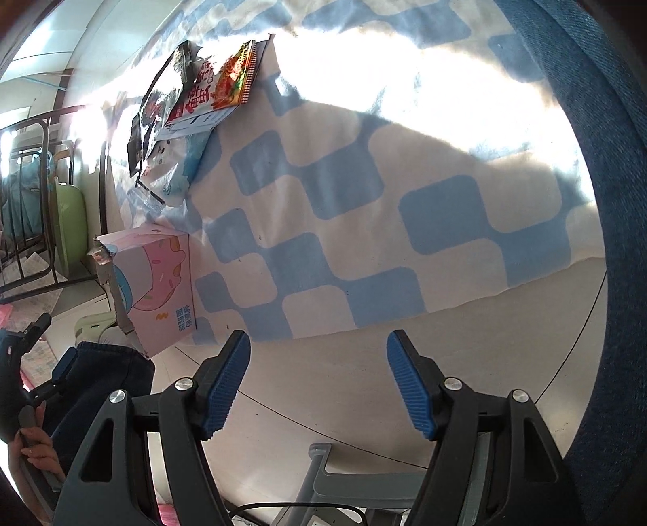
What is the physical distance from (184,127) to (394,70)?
20.1 cm

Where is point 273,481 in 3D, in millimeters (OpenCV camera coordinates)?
(-106, 491, 424)

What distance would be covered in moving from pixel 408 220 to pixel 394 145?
5.7 centimetres

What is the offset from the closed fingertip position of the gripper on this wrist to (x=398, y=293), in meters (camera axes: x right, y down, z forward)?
(0.061, -0.019, 0.060)

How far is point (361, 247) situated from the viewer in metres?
0.192

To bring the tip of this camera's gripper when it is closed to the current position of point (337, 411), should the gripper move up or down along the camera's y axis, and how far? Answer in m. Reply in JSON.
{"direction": "down", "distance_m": 0.127}

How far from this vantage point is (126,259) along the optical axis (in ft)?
0.688

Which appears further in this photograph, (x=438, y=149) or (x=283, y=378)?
(x=283, y=378)

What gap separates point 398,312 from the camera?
0.636ft

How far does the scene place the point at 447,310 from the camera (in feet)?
0.578

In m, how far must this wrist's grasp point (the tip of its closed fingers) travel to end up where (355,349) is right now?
0.105

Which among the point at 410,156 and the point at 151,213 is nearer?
the point at 410,156

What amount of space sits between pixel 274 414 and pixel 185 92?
1.392ft

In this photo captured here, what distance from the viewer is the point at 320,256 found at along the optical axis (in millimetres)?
209

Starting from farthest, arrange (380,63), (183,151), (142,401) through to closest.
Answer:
(183,151) > (380,63) > (142,401)

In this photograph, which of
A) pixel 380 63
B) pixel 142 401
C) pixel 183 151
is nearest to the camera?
pixel 142 401

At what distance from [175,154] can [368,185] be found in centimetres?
21.4

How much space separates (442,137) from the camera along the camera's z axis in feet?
0.464

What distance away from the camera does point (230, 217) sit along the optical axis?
9.39 inches

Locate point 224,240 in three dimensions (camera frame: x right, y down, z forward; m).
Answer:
(-0.101, -0.033, 0.251)

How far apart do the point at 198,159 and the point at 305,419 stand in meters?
0.341

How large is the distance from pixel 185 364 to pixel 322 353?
0.973ft

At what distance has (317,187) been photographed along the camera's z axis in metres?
0.192

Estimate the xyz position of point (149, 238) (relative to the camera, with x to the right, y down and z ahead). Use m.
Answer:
(-0.205, -0.040, 0.249)

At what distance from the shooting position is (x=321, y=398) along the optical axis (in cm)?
26.2

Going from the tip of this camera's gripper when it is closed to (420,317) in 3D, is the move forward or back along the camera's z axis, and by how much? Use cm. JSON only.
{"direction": "forward", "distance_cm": 5.8}
